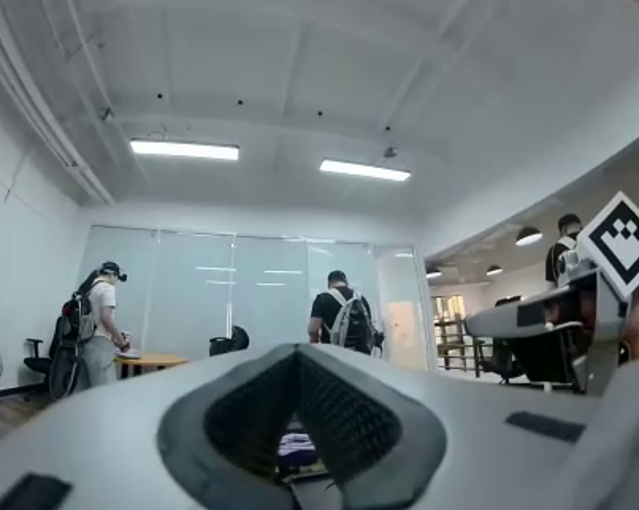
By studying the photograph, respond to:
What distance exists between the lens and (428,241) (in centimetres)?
405.4

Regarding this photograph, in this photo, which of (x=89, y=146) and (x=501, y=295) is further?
(x=501, y=295)

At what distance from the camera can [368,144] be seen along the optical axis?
10.482 feet

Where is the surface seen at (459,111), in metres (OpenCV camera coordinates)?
(2.053, -1.995, 2.869)

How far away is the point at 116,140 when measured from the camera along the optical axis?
228.2 cm

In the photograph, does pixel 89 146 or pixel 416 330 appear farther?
pixel 416 330

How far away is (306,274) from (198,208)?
1800mm

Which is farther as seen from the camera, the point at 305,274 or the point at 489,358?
the point at 305,274

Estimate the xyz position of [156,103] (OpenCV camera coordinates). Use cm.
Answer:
(-197.2, -183.8, 217.9)

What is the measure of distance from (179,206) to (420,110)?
11.932 ft

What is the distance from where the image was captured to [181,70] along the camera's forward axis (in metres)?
1.924

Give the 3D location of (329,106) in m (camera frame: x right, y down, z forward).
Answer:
(0.155, -1.886, 2.726)

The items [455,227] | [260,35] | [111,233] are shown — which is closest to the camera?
[260,35]

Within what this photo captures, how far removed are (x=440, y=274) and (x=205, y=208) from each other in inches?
218.25

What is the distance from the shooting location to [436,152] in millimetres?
3493

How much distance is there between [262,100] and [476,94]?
2.879 meters

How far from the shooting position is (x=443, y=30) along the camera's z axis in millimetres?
1754

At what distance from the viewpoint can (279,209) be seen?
3.483m

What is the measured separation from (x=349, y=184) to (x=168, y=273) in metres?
3.136

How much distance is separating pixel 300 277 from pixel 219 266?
1102mm

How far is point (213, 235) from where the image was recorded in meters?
3.038

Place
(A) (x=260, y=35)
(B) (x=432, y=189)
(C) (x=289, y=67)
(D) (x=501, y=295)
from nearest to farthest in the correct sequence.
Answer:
1. (A) (x=260, y=35)
2. (C) (x=289, y=67)
3. (B) (x=432, y=189)
4. (D) (x=501, y=295)

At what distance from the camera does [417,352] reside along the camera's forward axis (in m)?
3.640
